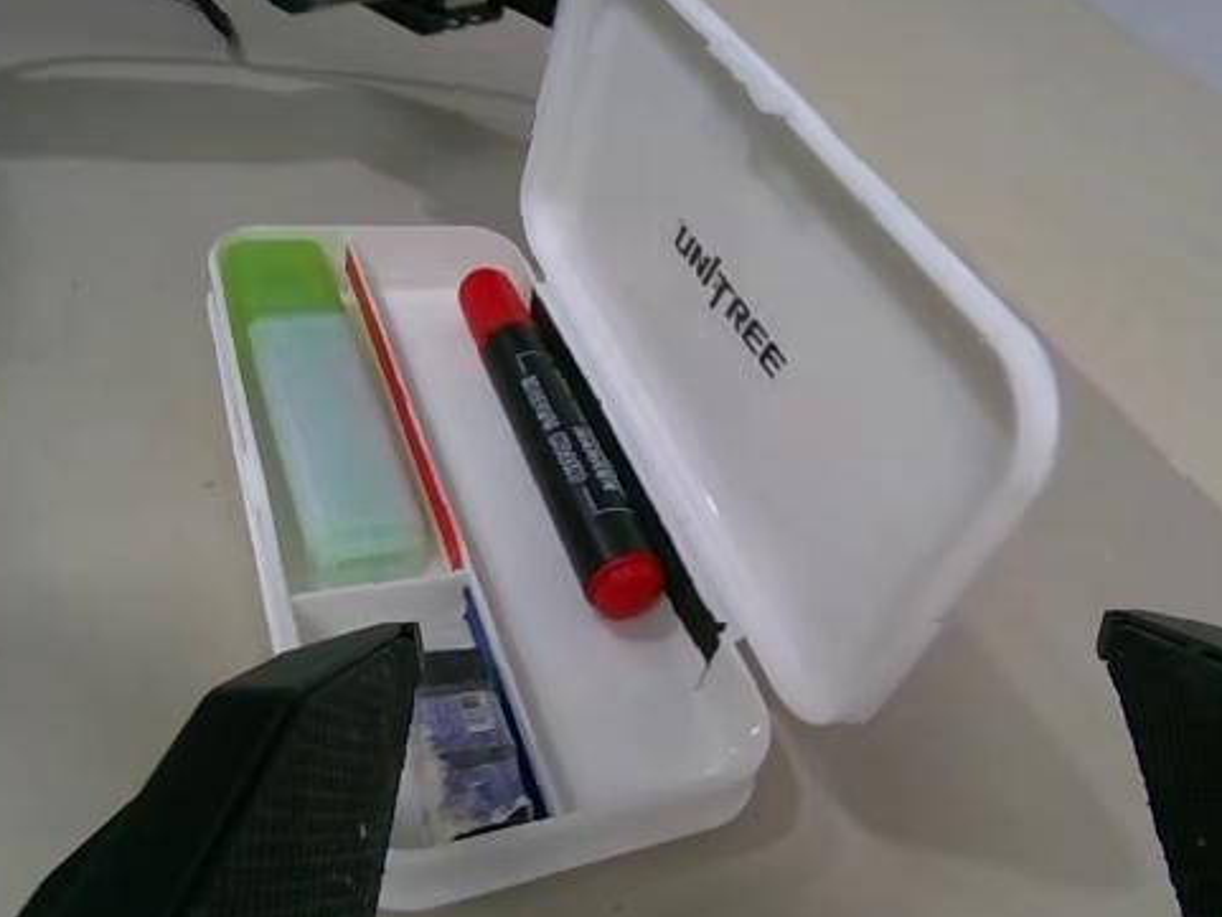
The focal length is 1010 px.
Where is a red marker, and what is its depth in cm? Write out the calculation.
Location: (623, 575)
Edges: (527, 457), (589, 427)
Apparent size = √((589 − 527)² + (457 − 427)²) = 69 px
Actual size ≈ 1.6 cm
Distance = focal length × actual size / apparent size = 1010 × 1.6 / 69 = 23.4 cm
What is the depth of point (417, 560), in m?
0.218
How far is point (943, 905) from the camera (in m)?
0.191
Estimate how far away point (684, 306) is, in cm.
21.6
